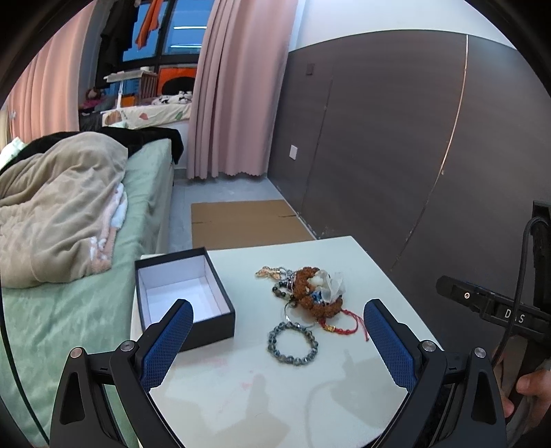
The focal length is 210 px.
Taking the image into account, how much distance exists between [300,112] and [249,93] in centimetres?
44.7

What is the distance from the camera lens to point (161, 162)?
2.482 ft

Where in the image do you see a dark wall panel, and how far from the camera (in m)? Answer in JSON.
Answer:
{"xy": [396, 155], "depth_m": 0.652}

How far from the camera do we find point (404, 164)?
0.628m

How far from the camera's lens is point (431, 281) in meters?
0.565

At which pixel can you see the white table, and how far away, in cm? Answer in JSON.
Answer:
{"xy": [258, 396], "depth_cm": 18.5}

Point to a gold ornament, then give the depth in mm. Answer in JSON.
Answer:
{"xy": [269, 272], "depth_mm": 339}

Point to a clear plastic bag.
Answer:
[332, 281]

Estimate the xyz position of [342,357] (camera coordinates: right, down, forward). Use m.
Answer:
(0.085, 0.155, 0.238)

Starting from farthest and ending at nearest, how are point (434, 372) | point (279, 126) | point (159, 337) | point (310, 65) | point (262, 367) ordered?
point (279, 126) → point (310, 65) → point (262, 367) → point (159, 337) → point (434, 372)

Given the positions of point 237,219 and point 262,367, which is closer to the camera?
point 262,367

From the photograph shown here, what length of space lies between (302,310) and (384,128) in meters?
0.766

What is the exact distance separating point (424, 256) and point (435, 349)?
2.271 ft

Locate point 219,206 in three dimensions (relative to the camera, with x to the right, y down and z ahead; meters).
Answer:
(-0.376, -0.216, 1.348)

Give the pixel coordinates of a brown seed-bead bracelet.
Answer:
(312, 293)

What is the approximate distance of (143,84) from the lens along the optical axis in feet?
4.646

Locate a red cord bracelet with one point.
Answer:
(339, 326)

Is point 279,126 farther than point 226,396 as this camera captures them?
Yes

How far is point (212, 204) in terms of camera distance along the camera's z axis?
4.430ft

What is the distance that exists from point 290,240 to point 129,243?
0.900 metres

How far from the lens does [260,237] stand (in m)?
1.154

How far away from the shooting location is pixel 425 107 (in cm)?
47.8

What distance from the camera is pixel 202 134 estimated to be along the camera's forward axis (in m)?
1.340
